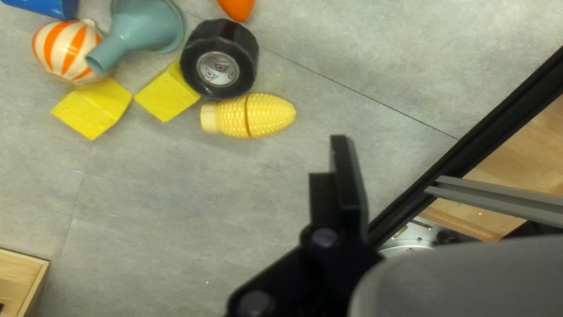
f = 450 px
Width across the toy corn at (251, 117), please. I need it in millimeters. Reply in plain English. Somewhere near 37 millimeters.
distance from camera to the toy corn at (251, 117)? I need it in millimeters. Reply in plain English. Somewhere near 367 millimeters.
